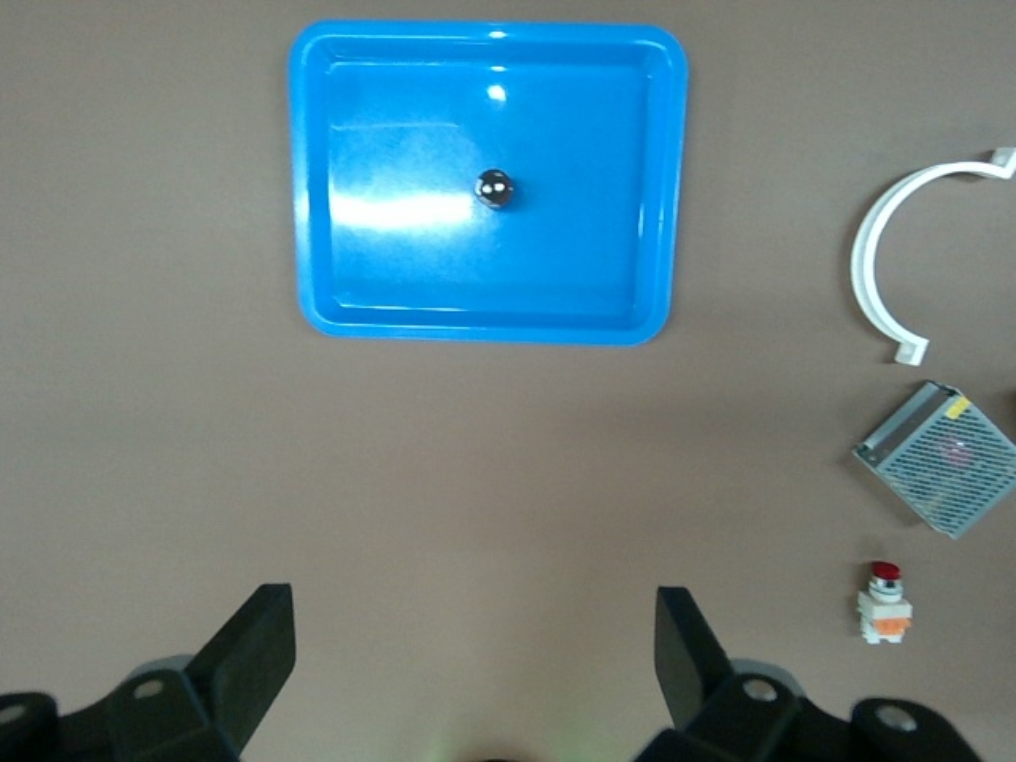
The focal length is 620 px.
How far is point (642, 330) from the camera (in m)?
0.55
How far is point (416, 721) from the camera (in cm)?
68.1
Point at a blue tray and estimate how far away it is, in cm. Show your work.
Position in the image: (421, 245)
Edges: (294, 176), (677, 186)
Span in pixels = √((677 - 294)² + (186 - 176)²) = 383 px
Real span ≈ 33.2 cm
Depth = focal length · real span / span in pixels = 620 · 33.2 / 383 = 53.7 cm
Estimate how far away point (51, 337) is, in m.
0.60
